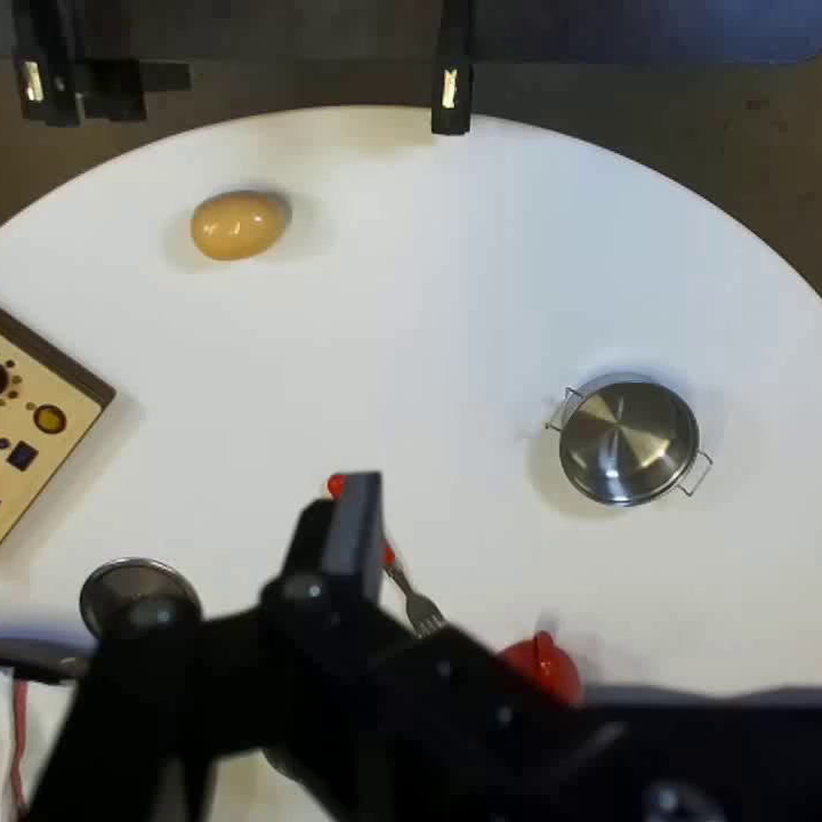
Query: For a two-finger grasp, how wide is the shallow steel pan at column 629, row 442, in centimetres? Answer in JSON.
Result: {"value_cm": 10.0}
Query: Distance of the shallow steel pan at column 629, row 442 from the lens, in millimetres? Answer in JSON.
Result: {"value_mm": 613}
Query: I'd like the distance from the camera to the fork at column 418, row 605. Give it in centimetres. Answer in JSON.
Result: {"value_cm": 69.1}
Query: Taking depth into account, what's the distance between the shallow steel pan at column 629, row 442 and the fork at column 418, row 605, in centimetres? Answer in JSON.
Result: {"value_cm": 22.3}
